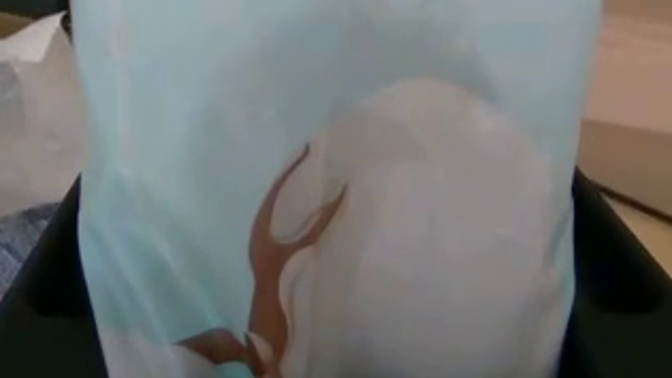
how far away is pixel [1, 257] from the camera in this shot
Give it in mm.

335mm.

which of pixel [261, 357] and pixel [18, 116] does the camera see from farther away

Pixel [18, 116].

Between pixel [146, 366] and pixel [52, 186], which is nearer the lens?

Pixel [146, 366].

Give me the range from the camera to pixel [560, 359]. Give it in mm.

83mm.

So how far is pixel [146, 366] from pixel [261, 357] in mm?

12mm.

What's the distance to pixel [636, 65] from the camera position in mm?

577mm.

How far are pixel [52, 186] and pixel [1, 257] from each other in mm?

81mm.

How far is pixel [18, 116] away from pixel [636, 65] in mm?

465mm.

